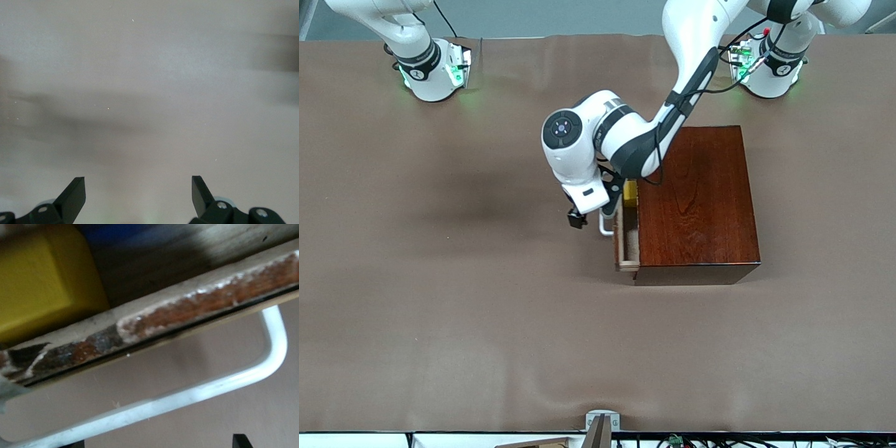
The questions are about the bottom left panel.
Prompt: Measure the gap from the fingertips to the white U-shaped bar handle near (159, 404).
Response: 41mm

